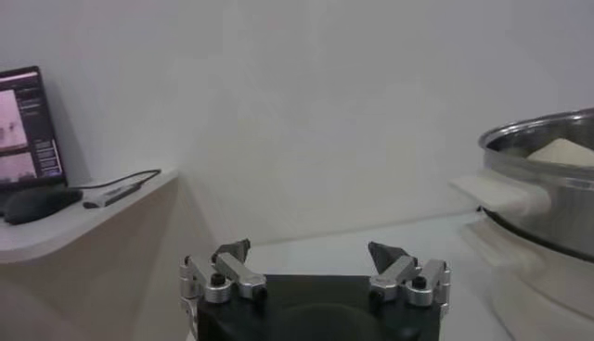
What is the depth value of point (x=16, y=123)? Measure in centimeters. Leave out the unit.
62.0
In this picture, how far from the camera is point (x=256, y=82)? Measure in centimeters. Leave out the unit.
60.5
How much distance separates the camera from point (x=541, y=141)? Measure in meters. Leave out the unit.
0.383
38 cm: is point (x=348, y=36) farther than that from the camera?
yes
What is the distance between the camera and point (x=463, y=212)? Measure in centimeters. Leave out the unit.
63.3
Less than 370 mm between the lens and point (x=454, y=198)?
no
